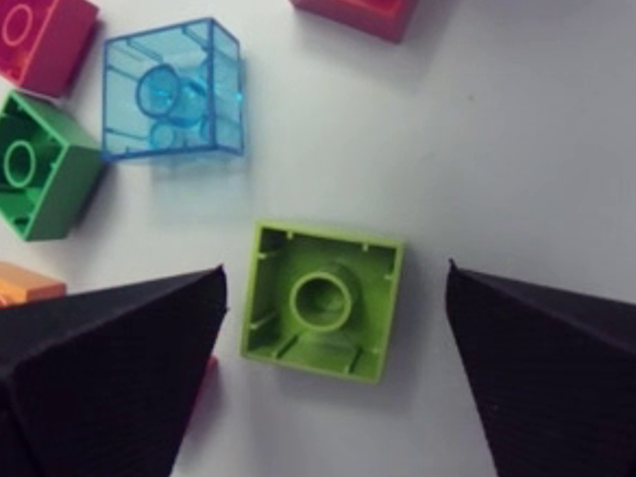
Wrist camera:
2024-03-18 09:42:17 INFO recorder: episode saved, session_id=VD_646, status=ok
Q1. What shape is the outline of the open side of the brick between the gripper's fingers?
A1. Roughly square

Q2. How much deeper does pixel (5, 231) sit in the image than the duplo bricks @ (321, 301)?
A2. 1.4 in.

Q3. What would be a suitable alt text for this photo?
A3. Colourful toy bricks lie on a pale surface, with a lime green one between two dark gripper fingers.

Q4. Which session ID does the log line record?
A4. The log line records the session ID VD_646.

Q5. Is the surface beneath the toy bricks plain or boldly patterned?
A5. The surface is plain, with no bold pattern on it.

